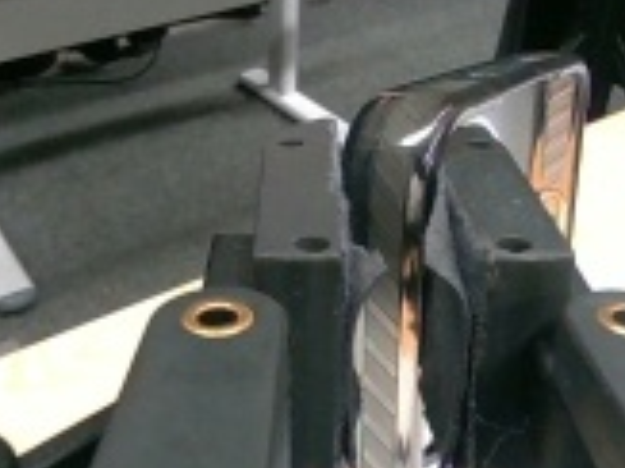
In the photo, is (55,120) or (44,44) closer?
(44,44)

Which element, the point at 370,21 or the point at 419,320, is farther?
the point at 370,21

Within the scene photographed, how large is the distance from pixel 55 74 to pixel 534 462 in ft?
6.713

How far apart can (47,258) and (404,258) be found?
1.391m

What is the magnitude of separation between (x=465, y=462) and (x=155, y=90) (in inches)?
75.94

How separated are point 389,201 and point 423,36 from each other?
7.261 ft

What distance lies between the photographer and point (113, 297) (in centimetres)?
133.5

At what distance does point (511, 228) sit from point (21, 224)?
4.937 ft

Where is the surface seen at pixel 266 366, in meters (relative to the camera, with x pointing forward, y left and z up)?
(0.070, 0.004, -0.011)

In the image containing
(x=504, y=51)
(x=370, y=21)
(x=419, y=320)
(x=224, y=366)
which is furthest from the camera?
(x=370, y=21)

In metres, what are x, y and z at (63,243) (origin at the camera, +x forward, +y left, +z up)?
(1.444, 0.433, -0.016)

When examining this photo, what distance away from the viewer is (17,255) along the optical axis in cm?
141.2

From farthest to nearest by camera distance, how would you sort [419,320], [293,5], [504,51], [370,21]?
1. [370,21]
2. [293,5]
3. [504,51]
4. [419,320]

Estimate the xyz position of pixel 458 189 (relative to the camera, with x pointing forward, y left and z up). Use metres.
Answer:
(0.093, -0.016, 0.005)

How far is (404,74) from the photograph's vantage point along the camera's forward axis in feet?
6.608

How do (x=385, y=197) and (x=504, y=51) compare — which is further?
(x=504, y=51)

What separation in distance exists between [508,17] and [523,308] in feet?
4.891

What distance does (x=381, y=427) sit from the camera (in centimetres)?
9.8

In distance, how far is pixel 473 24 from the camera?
2.308 metres

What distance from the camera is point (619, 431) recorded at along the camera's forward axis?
0.065 m

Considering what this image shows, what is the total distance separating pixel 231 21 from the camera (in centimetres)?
231.9

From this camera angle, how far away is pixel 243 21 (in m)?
2.322

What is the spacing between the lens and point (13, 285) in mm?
1314
